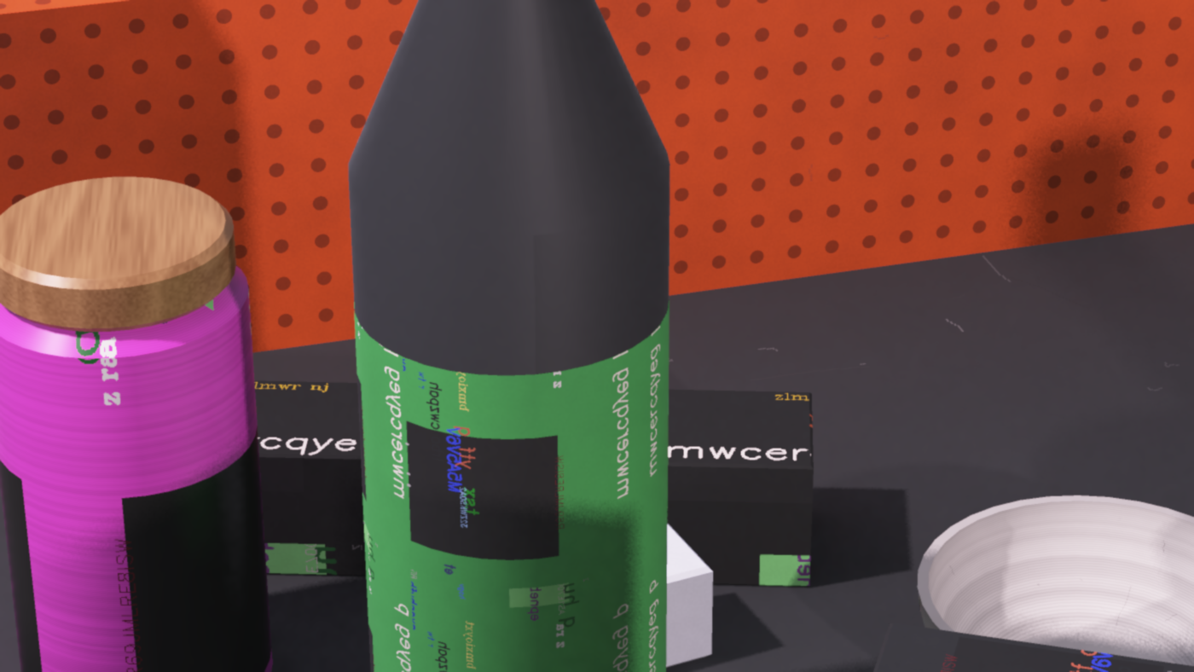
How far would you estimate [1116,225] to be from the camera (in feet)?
3.642

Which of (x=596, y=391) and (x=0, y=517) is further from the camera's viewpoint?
(x=0, y=517)

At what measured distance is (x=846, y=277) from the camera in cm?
108.2

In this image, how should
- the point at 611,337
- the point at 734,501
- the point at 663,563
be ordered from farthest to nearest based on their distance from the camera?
the point at 734,501 > the point at 663,563 > the point at 611,337

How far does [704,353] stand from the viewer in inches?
40.68

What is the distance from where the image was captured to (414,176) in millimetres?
698

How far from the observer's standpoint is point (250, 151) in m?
1.001

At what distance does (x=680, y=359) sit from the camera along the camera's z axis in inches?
40.53

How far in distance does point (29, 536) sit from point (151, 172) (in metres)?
0.214

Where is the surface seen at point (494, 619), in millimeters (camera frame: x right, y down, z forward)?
(-25, 68, 742)

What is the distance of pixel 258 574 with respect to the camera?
32.84 inches

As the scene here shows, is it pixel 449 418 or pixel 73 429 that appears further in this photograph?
pixel 73 429

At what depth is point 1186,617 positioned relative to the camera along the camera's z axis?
0.870 metres

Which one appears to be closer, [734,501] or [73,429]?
[73,429]

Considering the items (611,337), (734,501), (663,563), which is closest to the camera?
(611,337)

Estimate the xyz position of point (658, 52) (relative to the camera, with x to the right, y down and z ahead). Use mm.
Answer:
(21, -95, 1026)

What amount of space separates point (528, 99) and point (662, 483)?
4.52 inches

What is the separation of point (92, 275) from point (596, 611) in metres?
0.152

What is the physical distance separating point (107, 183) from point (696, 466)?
191mm

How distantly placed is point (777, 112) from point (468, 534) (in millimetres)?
353

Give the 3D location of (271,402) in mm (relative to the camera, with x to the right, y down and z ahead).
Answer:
(-97, 20, 920)

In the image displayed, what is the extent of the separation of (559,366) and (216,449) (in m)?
0.128

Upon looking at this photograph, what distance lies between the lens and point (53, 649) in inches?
32.31
